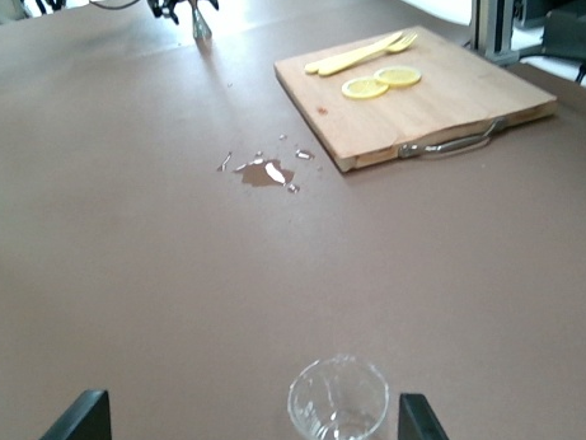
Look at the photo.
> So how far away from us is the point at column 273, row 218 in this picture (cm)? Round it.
I'd estimate 46 cm.
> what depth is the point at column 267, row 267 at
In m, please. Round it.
Somewhere near 0.40 m.
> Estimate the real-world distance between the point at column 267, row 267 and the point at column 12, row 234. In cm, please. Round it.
Roughly 30 cm.
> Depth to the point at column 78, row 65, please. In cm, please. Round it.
101 cm, roughly.
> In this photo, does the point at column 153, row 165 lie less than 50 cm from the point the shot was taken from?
No
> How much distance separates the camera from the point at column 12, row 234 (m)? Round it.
Estimated at 0.52 m.
